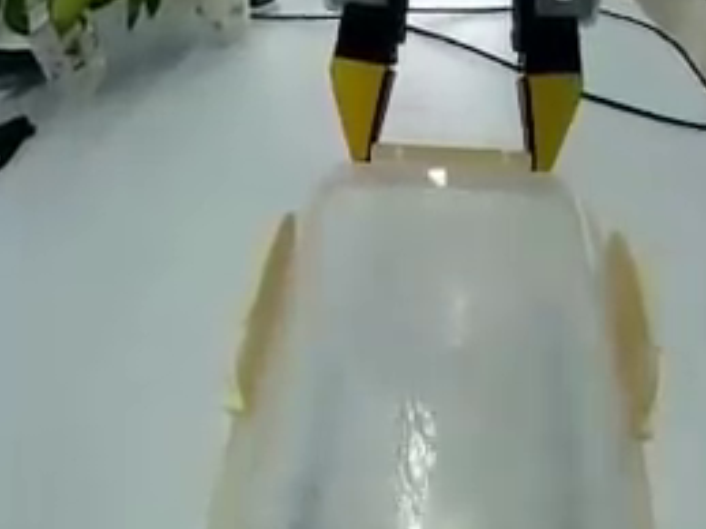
Which one's further back, the point at (282, 34) or the point at (83, 186)? -> The point at (282, 34)
Let me check the distance from the point at (159, 274) to the point at (282, 34). Report lengths in cm. -> Approximately 37.5 cm
The point at (50, 64) to the point at (224, 66), how far in cm? -> Approximately 25.8 cm
which of the point at (50, 64) and the point at (159, 274) does the camera see from farther away -> The point at (50, 64)
